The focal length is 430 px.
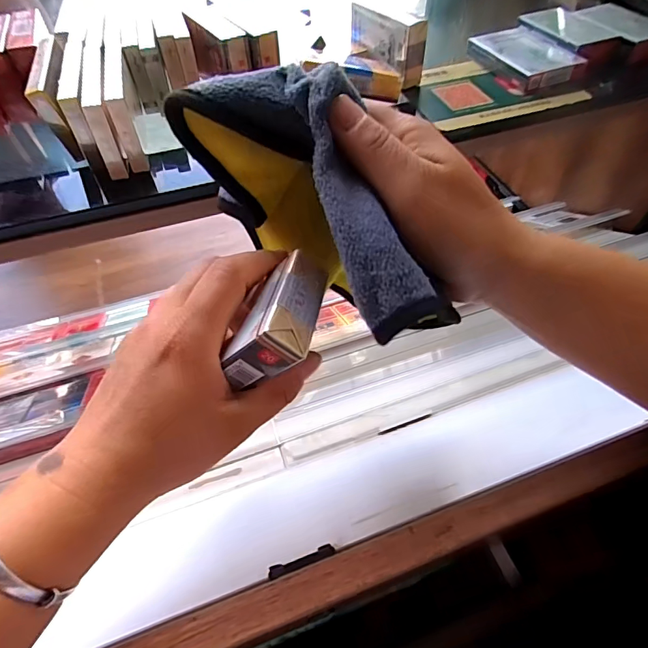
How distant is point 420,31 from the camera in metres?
0.380

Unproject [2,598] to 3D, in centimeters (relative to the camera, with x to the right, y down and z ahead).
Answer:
(-11.6, 9.9, 15.5)

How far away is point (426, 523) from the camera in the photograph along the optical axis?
0.214 metres

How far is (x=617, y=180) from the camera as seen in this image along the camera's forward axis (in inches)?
25.27

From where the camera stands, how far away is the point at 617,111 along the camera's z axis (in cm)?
61.6

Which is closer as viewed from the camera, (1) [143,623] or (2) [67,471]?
(2) [67,471]

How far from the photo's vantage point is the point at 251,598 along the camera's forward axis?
193 millimetres

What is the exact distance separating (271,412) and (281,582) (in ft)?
0.254

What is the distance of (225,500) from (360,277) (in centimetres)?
18.8

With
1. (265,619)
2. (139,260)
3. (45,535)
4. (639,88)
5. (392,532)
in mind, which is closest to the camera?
(45,535)

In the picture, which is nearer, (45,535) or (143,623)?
(45,535)

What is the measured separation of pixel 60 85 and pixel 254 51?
0.155 meters

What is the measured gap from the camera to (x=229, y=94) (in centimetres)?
19.2

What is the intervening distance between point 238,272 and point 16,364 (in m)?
0.526

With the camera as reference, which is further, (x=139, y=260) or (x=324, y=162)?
(x=139, y=260)

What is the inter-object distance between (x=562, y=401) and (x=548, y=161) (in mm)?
591

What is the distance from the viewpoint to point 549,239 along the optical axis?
19.4cm

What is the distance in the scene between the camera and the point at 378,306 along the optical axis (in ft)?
0.569

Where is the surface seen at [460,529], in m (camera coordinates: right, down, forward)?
(0.068, 0.102, 0.213)

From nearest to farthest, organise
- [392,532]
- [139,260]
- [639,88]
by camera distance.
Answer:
[392,532] < [639,88] < [139,260]

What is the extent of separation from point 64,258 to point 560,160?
0.922 metres

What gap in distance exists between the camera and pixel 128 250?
0.878 metres

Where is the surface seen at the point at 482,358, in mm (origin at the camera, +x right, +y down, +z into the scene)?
(140, 31, 380)
